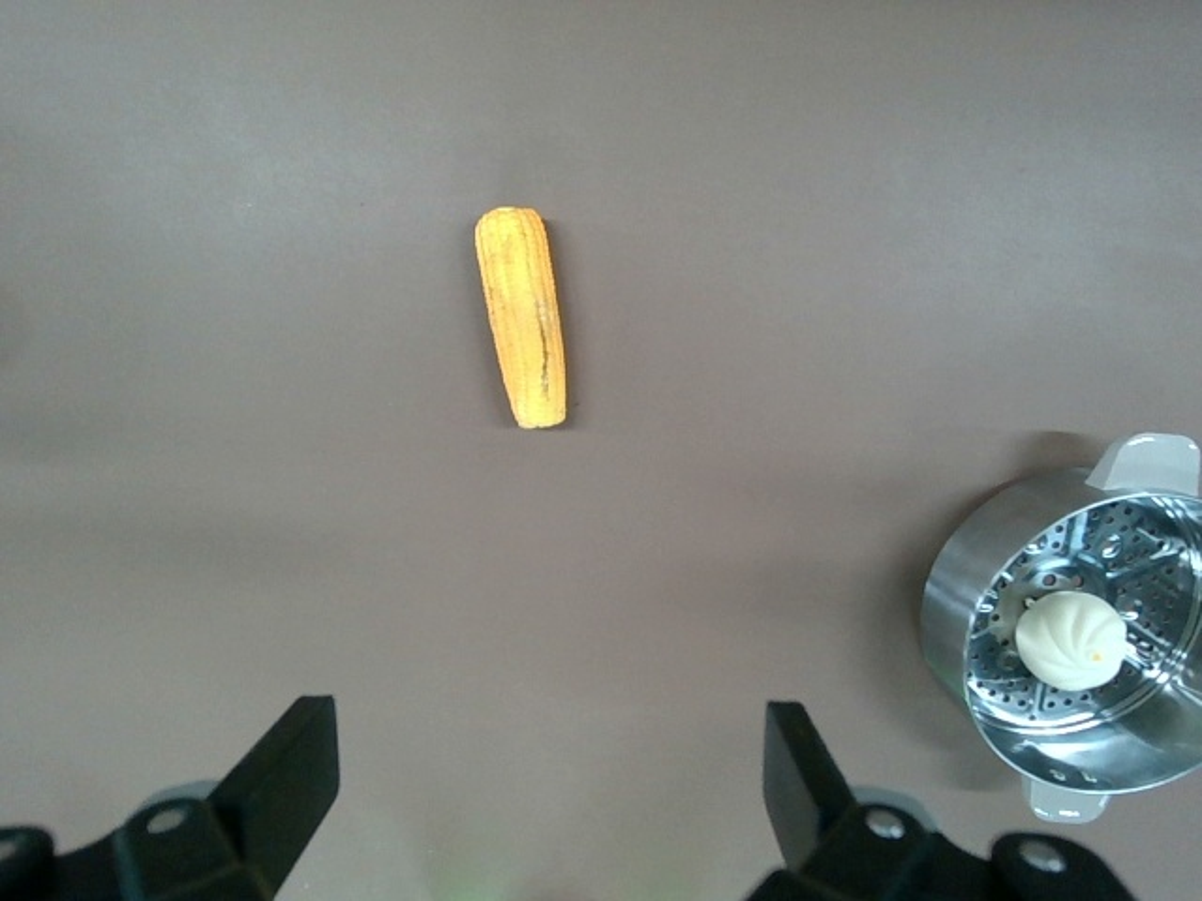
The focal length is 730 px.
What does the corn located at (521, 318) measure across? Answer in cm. I'd put it at 4.8 centimetres.
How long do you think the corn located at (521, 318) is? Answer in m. I make the corn located at (521, 318) about 0.155 metres.
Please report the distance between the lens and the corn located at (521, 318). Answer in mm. 500 millimetres.
